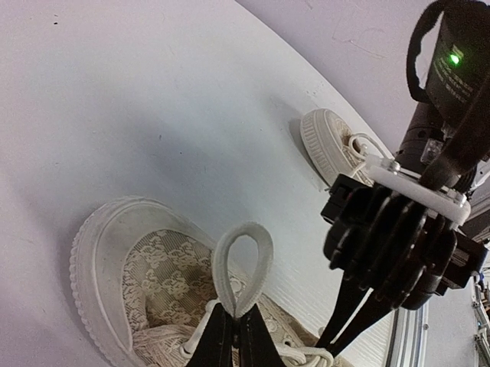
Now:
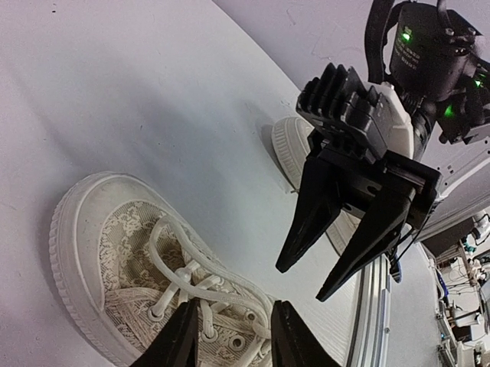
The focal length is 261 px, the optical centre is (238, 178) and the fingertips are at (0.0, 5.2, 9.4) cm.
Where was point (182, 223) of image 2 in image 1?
[212, 248]
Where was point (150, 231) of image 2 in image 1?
[177, 259]
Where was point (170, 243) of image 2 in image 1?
[200, 270]
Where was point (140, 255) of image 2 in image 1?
[168, 286]
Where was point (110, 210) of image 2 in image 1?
[130, 244]
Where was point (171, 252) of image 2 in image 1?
[202, 278]
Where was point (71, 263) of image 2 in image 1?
[94, 305]
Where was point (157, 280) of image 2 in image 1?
[188, 309]
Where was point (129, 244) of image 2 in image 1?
[155, 276]
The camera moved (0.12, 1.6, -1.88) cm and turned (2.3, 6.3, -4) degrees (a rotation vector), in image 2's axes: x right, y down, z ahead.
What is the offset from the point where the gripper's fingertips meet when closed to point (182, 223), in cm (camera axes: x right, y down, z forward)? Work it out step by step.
Match in image 1: (212, 248)
Lens distortion: small
Corrected for the turn = (212, 248) rotated by (-2.3, -6.3, 4) degrees = (177, 258)
Shift in y = 258 - 223 = 35 px
Pixels from centre = 258 - 178 = 80 px
Depth = (focal length * move down - pixels from centre * move ahead) / shift = (261 * 1.6 - 80 * (-1.88)) / 35 = (417.6 - (-150.4)) / 35 = 568 / 35 = 16.2 cm
Right of the camera ≈ -3.6 cm
Down from the camera ≈ 2.9 cm
From the fingertips = (right, down, depth) - fingertips = (-3.6, 2.9, 16.2) - (0.0, 5.2, 9.4) = (-3.6, -2.3, 6.8) cm
Between the fingers? no
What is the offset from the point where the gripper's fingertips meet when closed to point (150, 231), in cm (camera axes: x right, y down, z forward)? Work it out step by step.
Match in image 1: (177, 259)
Lens distortion: small
Corrected for the turn = (177, 259) rotated by (-2.3, -6.3, 4) degrees = (139, 268)
Shift in y = 268 - 231 = 37 px
Pixels from centre = 268 - 178 = 90 px
Depth = (focal length * move down - pixels from centre * move ahead) / shift = (261 * 1.6 - 90 * (-1.88)) / 37 = (417.6 - (-169.2)) / 37 = 586.8 / 37 = 15.9 cm
Right of the camera ≈ -5.7 cm
Down from the camera ≈ 3.4 cm
From the fingertips = (right, down, depth) - fingertips = (-5.7, 3.4, 15.9) - (0.0, 5.2, 9.4) = (-5.7, -1.8, 6.5) cm
Between the fingers? no
